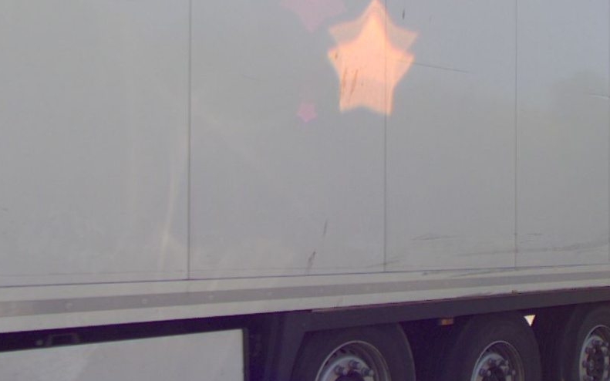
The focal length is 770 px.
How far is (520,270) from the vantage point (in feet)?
15.5

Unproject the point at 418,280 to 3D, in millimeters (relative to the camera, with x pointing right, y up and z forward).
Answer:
(602, -463, 4084)

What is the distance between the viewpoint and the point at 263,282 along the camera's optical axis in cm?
337

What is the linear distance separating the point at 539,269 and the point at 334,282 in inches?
75.2

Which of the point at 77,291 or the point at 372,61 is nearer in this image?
the point at 77,291

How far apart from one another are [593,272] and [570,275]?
1.02 ft

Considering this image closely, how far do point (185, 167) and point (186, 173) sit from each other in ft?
0.32

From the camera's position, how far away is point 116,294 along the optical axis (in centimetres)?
281

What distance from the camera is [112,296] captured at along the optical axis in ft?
9.19

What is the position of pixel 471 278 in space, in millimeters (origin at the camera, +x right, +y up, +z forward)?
(961, -493, 4422)

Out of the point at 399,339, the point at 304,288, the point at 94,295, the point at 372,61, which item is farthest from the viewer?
the point at 399,339

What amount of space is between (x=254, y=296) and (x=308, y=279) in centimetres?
26

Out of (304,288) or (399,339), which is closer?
(304,288)

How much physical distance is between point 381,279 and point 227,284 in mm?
978

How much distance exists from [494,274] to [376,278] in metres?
1.06

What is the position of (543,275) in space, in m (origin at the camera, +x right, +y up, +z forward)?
(1.52, -0.53, 4.90)

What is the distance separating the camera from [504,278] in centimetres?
465

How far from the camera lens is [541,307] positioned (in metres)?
5.79

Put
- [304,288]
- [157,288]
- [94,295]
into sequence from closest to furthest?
[94,295]
[157,288]
[304,288]

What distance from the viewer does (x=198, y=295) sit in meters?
3.08

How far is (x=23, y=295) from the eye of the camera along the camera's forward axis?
2.59m

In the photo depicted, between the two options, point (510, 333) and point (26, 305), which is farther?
point (510, 333)

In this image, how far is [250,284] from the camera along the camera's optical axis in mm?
3234
